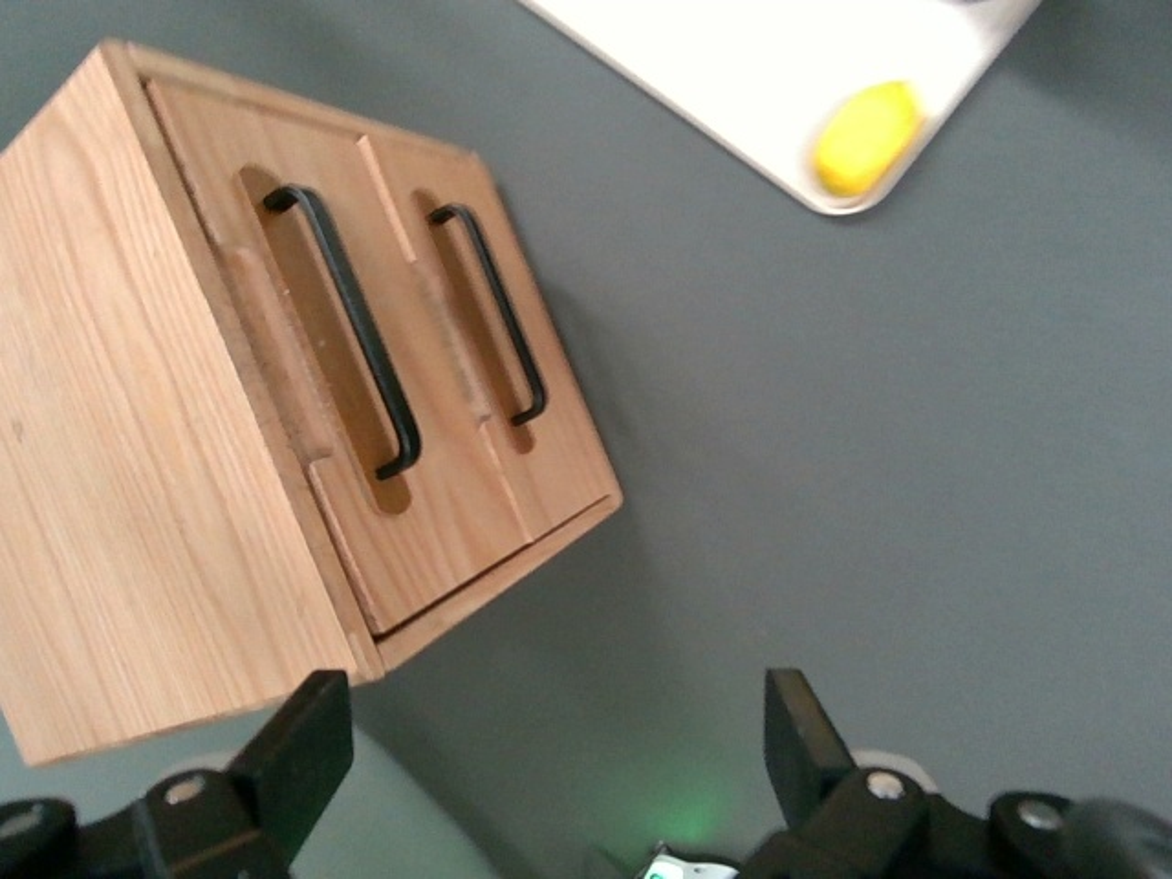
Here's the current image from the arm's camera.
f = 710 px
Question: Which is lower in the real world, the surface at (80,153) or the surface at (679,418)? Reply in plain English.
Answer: It's the surface at (679,418).

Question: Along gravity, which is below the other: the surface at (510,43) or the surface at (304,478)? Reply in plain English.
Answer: It's the surface at (510,43).

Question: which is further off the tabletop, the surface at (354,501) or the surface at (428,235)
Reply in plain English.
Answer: It's the surface at (354,501).

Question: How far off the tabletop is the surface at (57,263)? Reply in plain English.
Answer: Its height is 349 mm.

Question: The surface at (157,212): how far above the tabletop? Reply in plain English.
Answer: It's 349 mm up.

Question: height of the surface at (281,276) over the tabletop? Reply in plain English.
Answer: Its height is 298 mm.

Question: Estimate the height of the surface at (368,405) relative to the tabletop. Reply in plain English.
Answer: It's 280 mm up.

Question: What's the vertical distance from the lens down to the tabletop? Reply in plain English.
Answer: The camera is at 580 mm.

